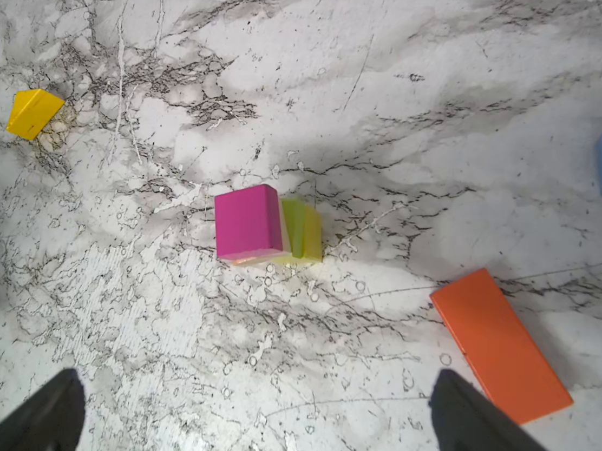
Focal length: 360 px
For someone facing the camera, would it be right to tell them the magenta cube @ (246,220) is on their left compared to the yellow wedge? yes
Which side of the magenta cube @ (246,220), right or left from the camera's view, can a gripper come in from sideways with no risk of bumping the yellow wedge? right
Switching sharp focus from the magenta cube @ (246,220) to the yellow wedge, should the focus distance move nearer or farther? farther
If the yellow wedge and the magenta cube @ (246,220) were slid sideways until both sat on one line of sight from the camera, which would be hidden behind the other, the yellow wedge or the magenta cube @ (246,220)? the yellow wedge
